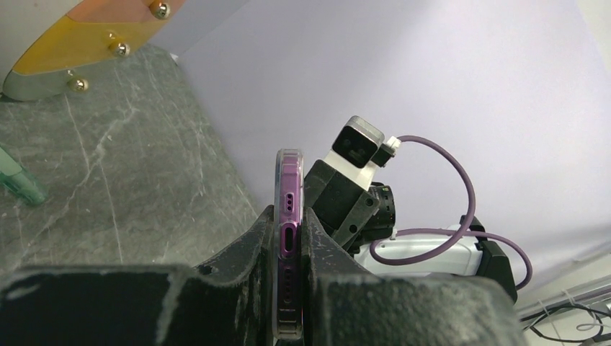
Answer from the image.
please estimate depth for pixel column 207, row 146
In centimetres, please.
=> Depth: 73.9 centimetres.
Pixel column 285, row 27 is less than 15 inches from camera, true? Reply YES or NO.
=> NO
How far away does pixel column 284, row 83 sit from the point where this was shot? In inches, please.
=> Close to 31.9 inches.
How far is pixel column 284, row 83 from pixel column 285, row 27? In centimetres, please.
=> My estimate is 14.0 centimetres.
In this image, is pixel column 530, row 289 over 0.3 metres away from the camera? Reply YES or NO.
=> YES
